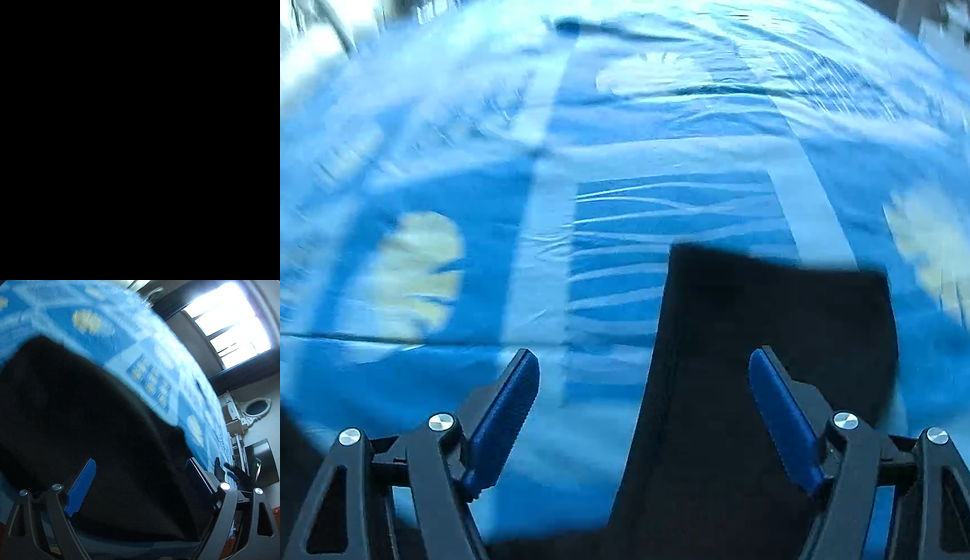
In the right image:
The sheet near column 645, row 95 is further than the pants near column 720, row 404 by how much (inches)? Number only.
6.4
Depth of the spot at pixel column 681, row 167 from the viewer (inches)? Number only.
10.6
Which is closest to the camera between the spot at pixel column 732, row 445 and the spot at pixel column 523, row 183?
spot at pixel column 732, row 445
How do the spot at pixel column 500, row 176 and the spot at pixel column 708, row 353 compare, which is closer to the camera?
spot at pixel column 708, row 353
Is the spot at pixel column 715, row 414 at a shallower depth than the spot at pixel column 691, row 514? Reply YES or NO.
NO
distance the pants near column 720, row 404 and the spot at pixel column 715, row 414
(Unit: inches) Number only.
0.2
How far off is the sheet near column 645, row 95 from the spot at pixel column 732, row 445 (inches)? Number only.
13.3
